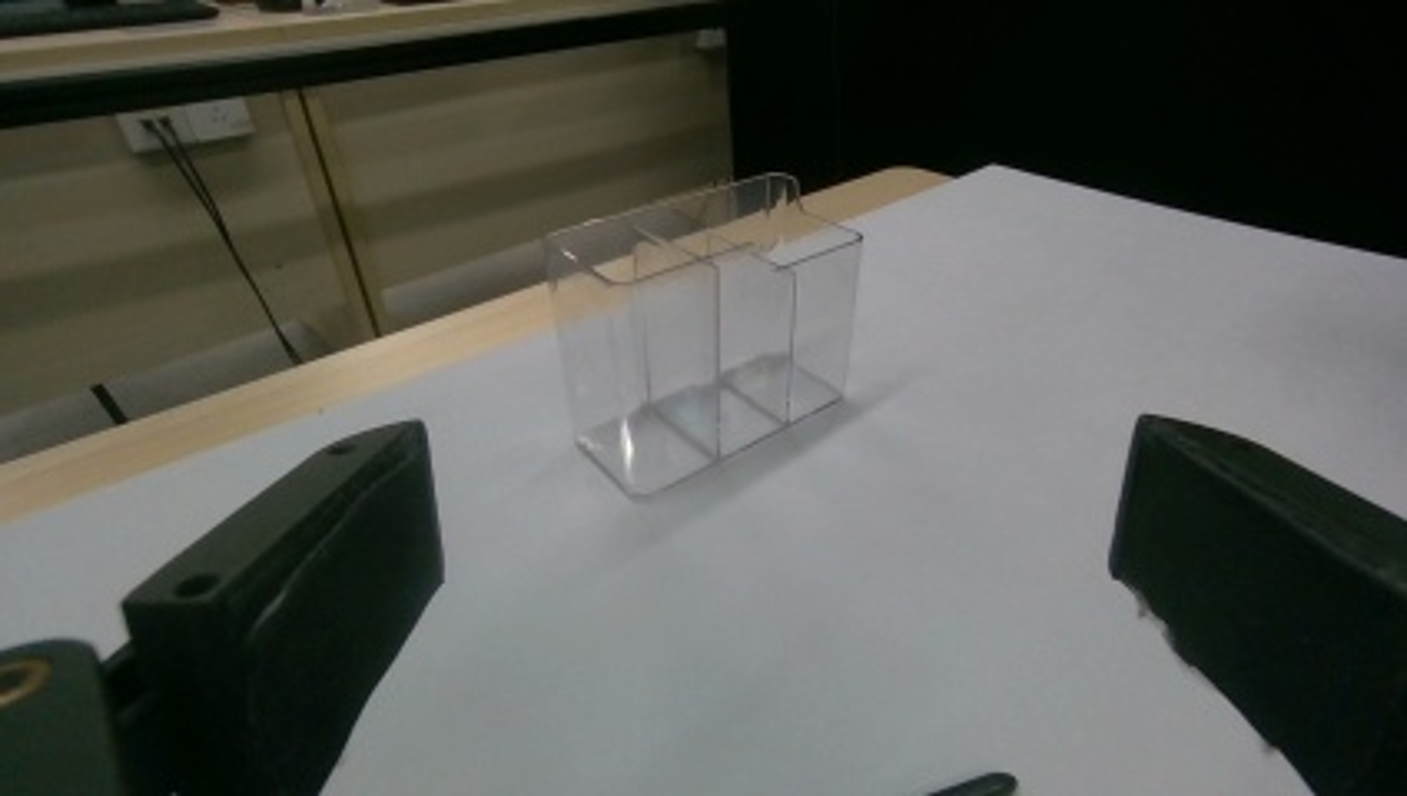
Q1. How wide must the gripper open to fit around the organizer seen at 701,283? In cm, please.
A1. 13.2 centimeters

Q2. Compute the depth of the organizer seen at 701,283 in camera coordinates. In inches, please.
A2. 10.4 inches

